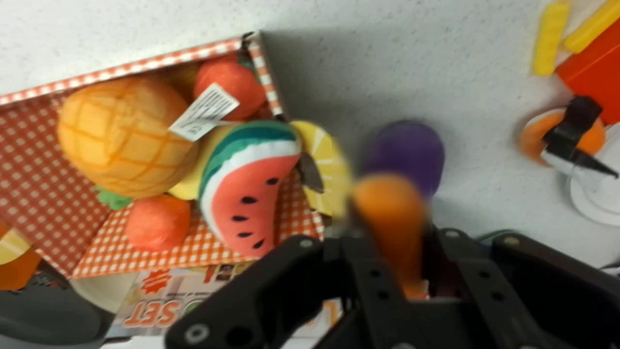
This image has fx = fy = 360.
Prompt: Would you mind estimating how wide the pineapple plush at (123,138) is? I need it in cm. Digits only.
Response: 6.5

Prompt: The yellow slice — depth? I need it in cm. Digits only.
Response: 21.7

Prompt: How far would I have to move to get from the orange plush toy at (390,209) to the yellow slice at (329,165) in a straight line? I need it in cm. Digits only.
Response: 7.9

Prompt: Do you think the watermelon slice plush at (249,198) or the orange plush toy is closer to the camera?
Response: orange plush toy

